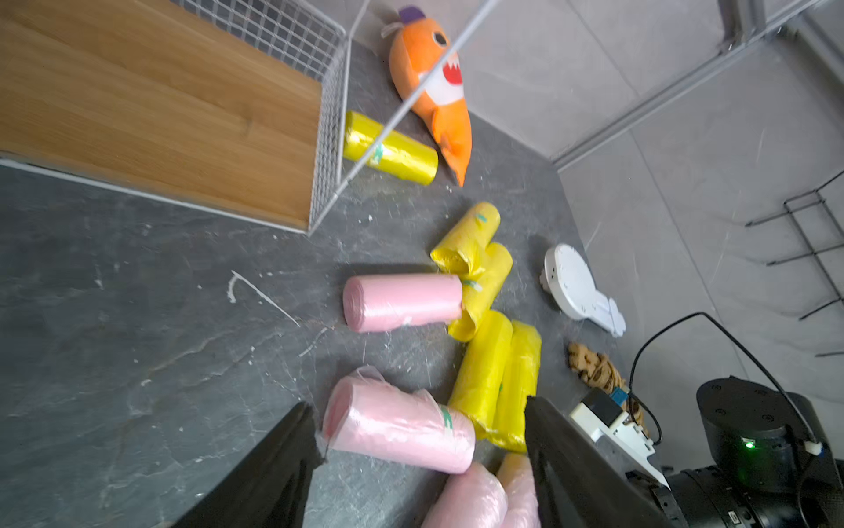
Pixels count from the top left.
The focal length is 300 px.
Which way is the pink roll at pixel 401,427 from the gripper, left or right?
left
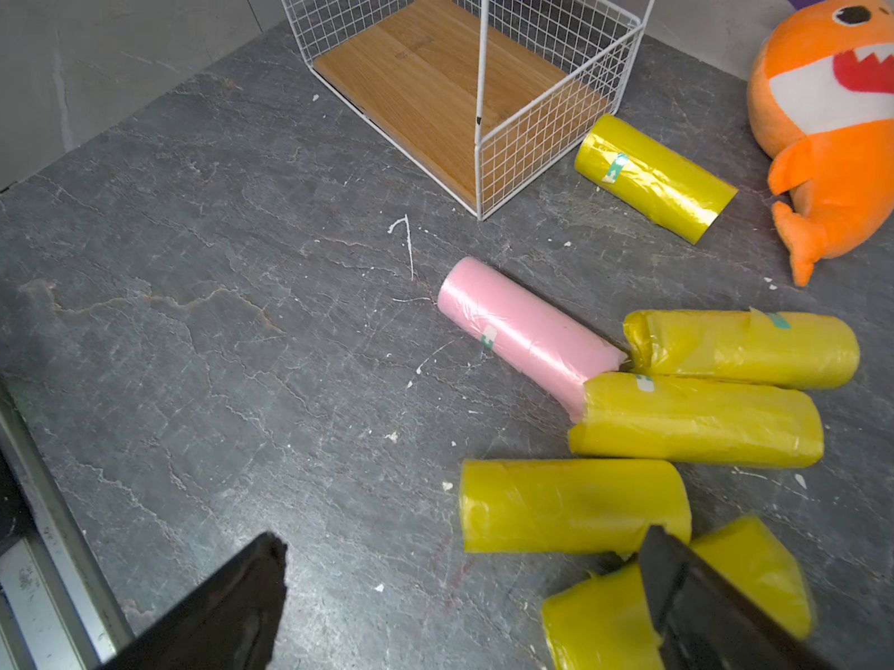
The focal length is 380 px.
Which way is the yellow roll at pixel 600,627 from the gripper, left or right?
right
